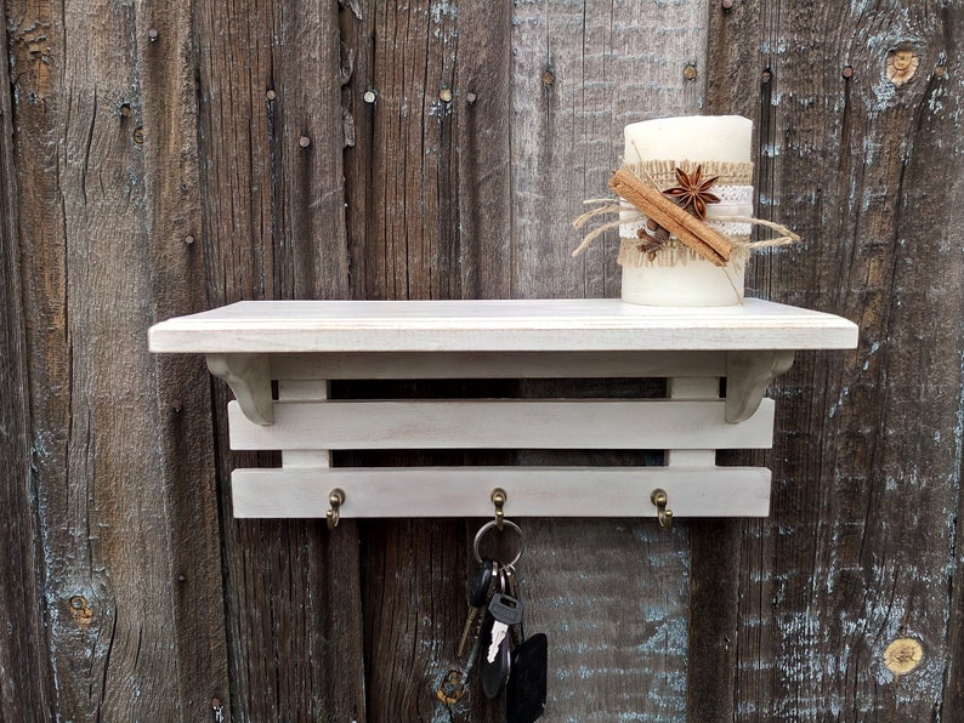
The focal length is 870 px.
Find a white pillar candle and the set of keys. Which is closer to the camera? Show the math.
White pillar candle: pixel (696, 152), depth ≈ 44.5 cm
Set of keys: pixel (503, 633), depth ≈ 50.1 cm
Depths: 44.5 < 50.1
Closer: white pillar candle
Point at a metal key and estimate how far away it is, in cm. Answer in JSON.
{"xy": [478, 604], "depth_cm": 51.0}
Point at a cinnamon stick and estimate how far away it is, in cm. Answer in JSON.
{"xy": [673, 217], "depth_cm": 44.3}
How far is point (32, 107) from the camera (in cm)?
53.4
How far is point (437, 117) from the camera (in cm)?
53.1
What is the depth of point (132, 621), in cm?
57.1
